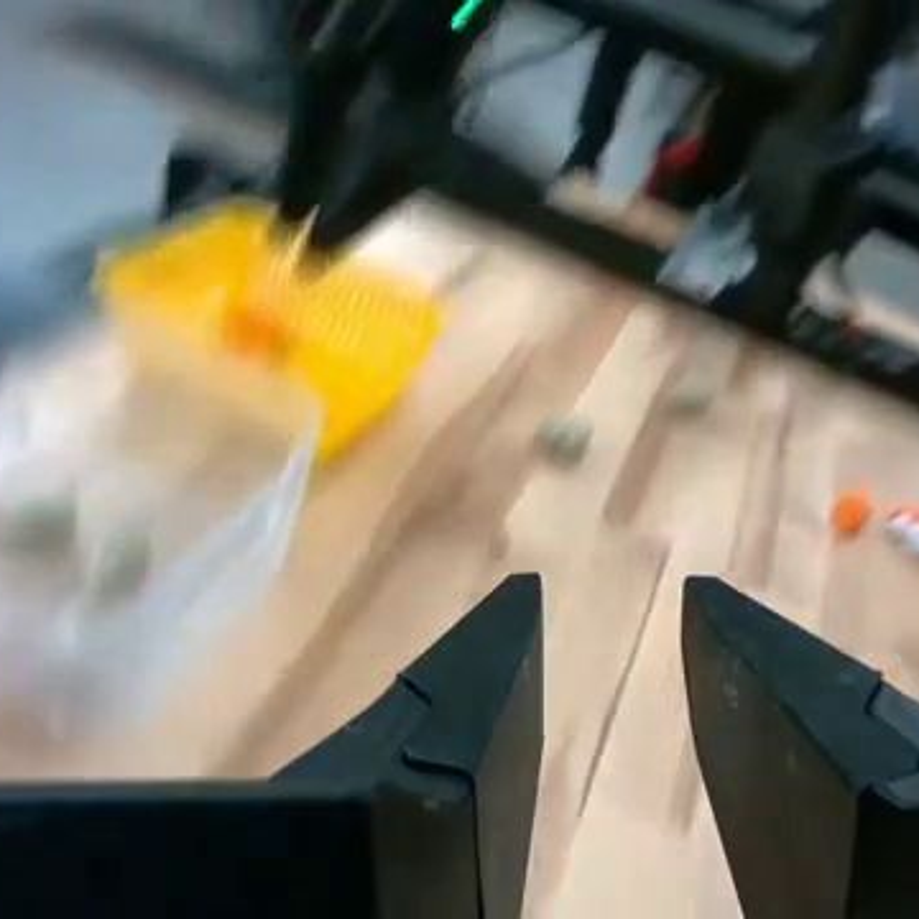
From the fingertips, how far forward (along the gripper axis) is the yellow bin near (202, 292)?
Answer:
Around 39.5 centimeters
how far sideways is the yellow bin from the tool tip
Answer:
Left by 21.1 centimeters
